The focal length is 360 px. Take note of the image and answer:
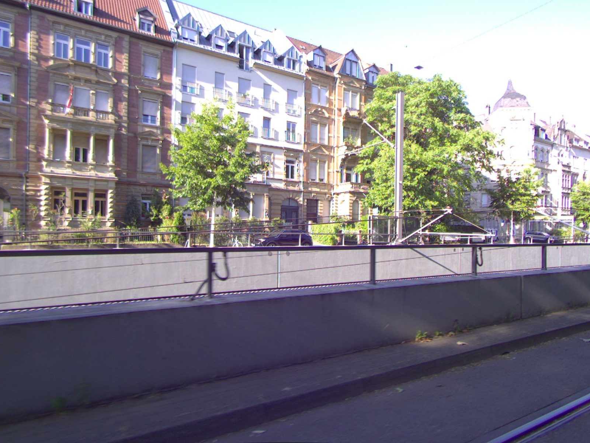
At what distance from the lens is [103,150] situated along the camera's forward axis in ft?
86.3

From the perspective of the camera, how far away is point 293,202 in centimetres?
3528

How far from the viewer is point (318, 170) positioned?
1448 inches

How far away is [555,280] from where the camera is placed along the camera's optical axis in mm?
6374

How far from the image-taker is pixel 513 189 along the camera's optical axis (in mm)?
36363

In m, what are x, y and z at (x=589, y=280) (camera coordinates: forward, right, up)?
(7.06, 5.65, -1.08)

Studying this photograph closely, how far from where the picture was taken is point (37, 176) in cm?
2405

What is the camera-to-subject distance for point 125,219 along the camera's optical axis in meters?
25.8

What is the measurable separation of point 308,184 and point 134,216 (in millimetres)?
16539

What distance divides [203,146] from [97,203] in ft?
59.5

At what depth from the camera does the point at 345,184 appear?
3592 centimetres

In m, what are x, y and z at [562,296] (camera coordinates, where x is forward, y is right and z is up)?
(6.50, 4.73, -1.27)

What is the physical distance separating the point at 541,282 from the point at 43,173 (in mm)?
26461

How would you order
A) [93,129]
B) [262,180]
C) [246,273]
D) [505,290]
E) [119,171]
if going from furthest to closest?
[262,180] → [119,171] → [93,129] → [246,273] → [505,290]

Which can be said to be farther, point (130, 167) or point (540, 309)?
point (130, 167)

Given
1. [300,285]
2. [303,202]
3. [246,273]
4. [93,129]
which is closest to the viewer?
[246,273]

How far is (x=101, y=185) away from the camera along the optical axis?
80.8 feet

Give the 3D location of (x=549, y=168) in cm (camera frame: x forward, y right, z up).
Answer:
(6120, 4230, 853)

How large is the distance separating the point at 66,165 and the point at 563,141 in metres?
74.3

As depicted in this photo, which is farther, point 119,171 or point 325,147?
point 325,147

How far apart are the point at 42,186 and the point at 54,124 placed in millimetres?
3906

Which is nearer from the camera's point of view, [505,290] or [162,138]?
[505,290]

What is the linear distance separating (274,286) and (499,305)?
318 inches
